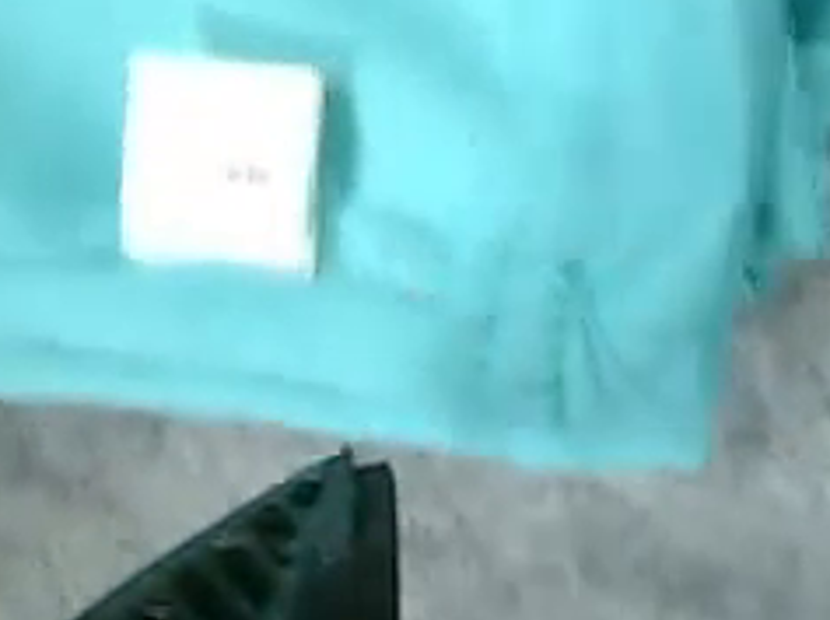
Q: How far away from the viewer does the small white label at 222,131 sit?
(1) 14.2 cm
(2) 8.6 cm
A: (1) 14.2 cm
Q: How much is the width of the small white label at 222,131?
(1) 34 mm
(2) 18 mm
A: (2) 18 mm
